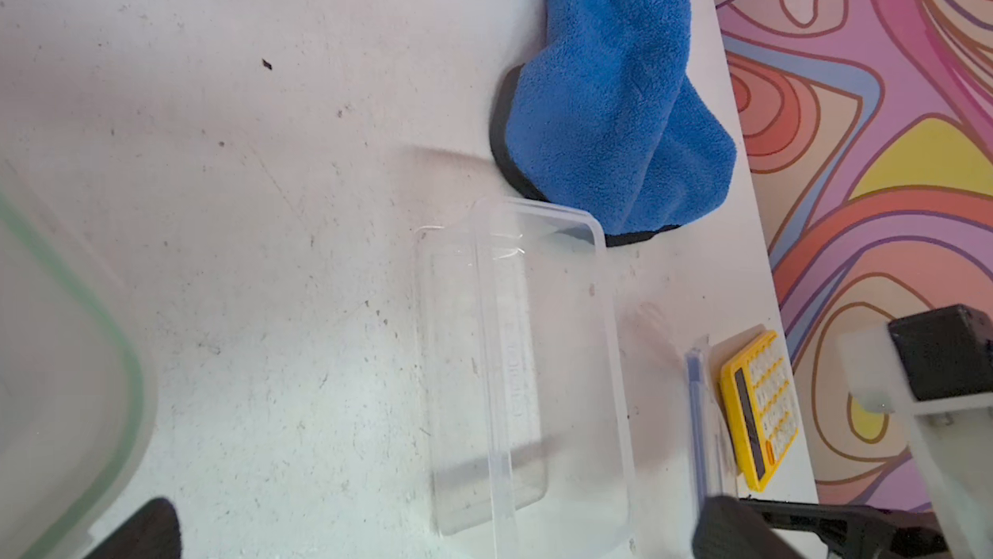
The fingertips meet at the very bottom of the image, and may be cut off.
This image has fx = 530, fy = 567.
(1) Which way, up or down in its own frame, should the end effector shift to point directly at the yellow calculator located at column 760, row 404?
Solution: down
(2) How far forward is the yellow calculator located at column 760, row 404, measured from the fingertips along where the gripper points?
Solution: 249 mm
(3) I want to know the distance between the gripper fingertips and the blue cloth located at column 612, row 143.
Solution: 262 mm
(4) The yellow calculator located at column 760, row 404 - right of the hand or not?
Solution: yes
